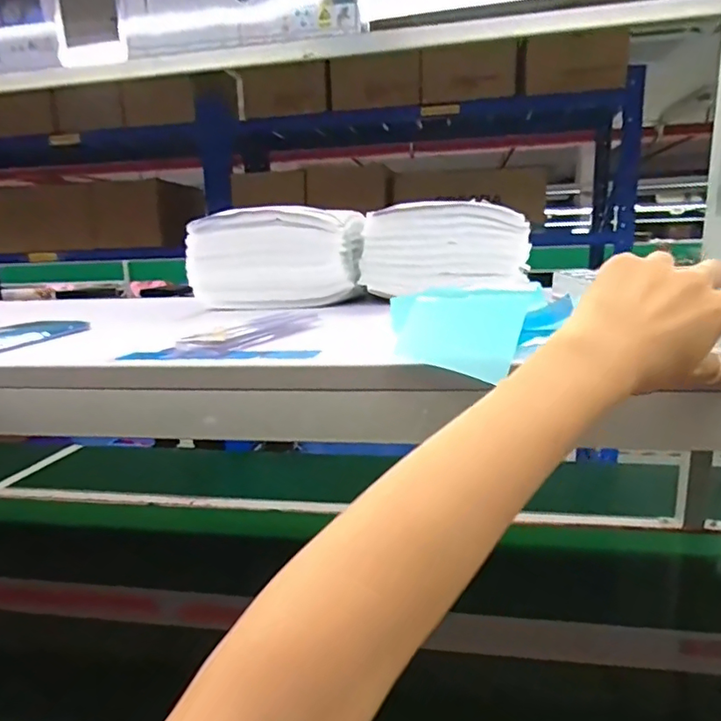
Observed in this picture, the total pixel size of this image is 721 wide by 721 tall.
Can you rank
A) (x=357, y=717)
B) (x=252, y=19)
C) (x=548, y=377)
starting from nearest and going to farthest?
1. (x=357, y=717)
2. (x=548, y=377)
3. (x=252, y=19)

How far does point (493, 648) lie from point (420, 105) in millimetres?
2522

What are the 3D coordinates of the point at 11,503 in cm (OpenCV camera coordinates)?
(-85.0, 34.8, 135.3)

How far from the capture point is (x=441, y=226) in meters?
0.77

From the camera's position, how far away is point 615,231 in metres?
2.62

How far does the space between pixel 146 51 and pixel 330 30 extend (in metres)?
0.23

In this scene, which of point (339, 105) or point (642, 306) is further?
point (339, 105)

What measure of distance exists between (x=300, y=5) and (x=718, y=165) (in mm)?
727

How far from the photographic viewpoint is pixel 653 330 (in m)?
0.28

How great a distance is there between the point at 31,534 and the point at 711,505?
65.18 inches

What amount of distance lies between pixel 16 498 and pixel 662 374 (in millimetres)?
1466

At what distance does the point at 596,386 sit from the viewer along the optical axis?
0.27 m

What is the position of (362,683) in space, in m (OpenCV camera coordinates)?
(0.001, 0.111, 0.190)

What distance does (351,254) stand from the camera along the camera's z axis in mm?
804

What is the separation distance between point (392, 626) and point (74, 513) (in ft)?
4.67

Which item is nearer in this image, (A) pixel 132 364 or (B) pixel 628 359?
(B) pixel 628 359

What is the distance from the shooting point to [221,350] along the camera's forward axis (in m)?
0.46

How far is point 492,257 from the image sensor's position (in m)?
0.78

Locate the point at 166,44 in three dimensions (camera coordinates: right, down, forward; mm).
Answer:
(-236, -385, 686)

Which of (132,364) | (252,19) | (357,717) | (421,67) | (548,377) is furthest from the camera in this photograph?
(421,67)

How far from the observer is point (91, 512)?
1.40m

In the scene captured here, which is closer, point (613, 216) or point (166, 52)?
point (166, 52)

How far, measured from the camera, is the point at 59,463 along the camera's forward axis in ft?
5.01
